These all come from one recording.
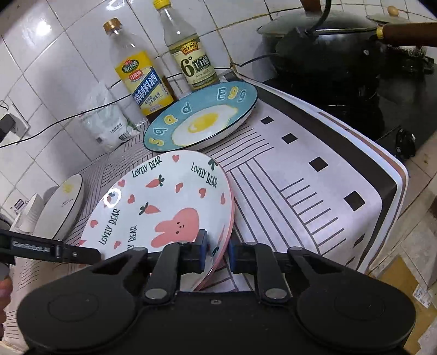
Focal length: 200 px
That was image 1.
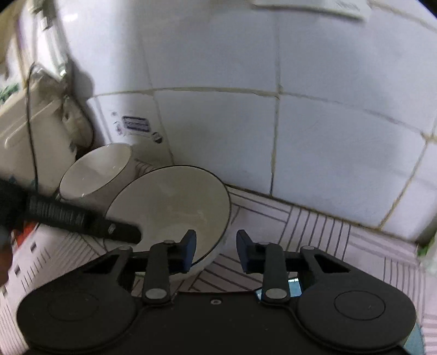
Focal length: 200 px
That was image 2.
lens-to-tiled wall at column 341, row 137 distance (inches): 6.1
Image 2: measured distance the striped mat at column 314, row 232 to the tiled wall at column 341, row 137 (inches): 3.7
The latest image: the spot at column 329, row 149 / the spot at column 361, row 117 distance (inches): 1.9
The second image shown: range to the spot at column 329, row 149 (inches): 6.7
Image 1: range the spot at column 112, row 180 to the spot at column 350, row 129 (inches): 13.9
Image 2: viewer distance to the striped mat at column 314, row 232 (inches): 6.9
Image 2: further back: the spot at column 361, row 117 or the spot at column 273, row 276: spot at column 361, row 117
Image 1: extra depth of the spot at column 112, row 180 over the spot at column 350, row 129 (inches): 5.4
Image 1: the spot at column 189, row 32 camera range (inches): 10.9
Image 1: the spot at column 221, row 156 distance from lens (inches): 9.0
